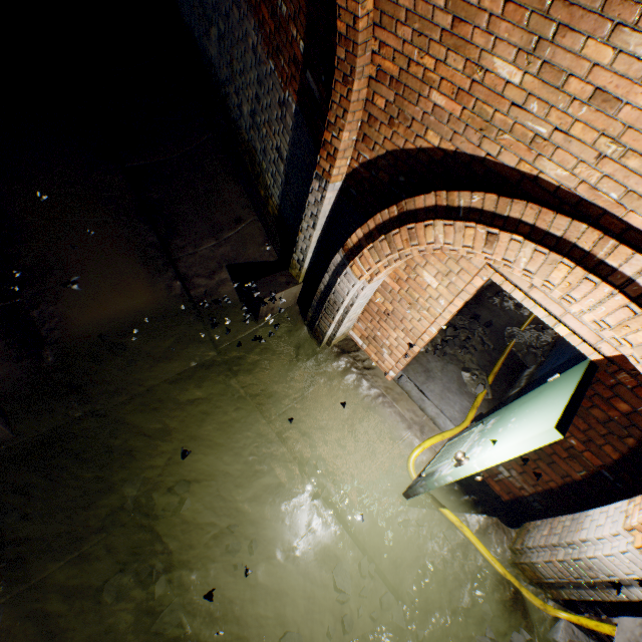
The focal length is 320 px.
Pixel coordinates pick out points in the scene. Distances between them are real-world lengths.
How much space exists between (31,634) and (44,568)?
0.42 metres

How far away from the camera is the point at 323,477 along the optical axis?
3848 mm

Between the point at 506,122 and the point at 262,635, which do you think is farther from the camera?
the point at 262,635

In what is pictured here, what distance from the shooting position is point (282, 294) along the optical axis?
4.50 meters

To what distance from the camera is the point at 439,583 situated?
11.1 feet

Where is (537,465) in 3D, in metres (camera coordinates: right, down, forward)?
(2.31, 1.55, 3.43)

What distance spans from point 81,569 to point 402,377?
395cm

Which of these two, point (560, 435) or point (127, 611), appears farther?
point (127, 611)

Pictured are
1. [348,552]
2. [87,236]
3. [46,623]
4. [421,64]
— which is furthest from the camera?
[87,236]

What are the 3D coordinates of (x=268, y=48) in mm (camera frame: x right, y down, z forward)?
(-601, -3109, 3664)

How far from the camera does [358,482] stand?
3.91 metres

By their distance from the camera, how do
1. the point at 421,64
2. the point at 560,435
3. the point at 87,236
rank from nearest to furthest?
the point at 560,435 → the point at 421,64 → the point at 87,236

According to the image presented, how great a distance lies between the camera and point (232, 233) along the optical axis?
487 centimetres

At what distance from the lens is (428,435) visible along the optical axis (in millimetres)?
4203

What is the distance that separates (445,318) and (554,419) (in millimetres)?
1510

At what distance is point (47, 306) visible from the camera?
3.68 metres

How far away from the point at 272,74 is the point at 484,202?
3021 mm

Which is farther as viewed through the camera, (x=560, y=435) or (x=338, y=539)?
(x=338, y=539)

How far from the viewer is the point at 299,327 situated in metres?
4.83

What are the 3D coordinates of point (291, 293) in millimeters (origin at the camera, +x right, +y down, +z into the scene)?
(-430, -400, 4660)

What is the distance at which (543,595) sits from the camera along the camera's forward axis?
3475mm

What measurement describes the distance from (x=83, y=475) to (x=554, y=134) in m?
4.80

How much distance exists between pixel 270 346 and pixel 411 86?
11.3 ft
